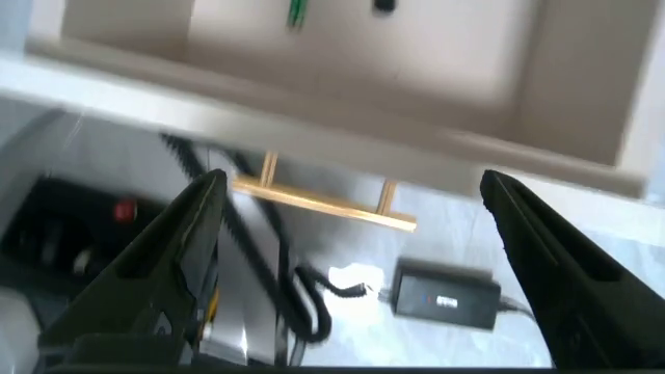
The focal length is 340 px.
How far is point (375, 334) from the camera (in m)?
0.758
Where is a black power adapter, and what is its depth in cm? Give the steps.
Location: (447, 294)
Endpoints: (393, 285), (500, 302)
Size in pixels = sqrt((500 - 393)**2 + (302 - 285)**2) = 108 px
Actual size ~ 22.8 cm
Distance from the camera = focal length * actual size / size in pixels = 340 * 22.8 / 108 = 71.8 cm
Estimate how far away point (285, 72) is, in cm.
33.5
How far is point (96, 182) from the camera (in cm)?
46.5
